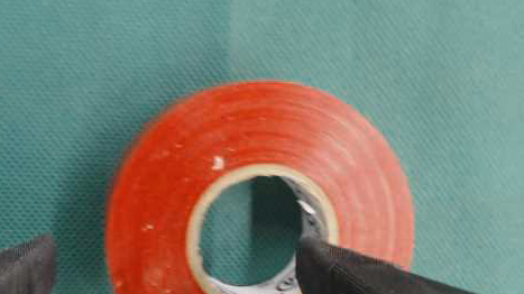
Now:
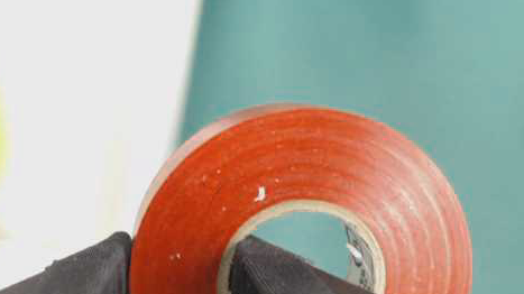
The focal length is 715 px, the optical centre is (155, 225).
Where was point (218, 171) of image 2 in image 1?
moved
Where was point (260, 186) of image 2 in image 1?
moved
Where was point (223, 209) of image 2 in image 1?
moved
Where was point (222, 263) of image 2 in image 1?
moved
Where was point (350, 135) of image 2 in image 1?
moved
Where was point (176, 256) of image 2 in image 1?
moved
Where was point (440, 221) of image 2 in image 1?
moved
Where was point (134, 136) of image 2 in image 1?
out of view
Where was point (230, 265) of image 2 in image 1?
moved
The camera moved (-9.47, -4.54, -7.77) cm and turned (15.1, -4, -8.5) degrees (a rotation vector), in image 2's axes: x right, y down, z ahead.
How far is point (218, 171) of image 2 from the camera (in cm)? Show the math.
Match in image 1: it moved, so can't triangulate
Depth by eye ≈ 13.5 cm
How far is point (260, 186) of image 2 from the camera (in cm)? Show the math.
Match in image 1: it moved, so can't triangulate
Depth by eye ≈ 13.6 cm
